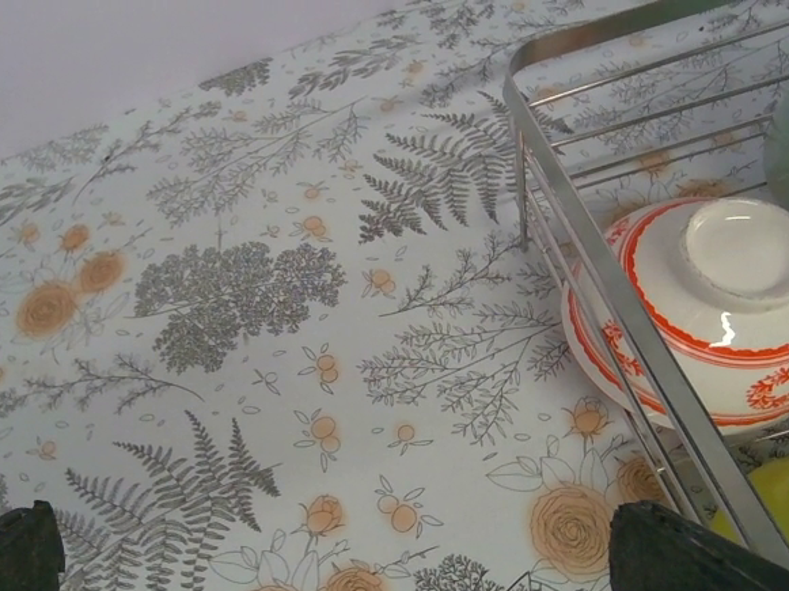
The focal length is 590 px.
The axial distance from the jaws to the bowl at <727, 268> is 14.4 cm.
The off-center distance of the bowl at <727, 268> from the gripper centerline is 15.4 cm right.
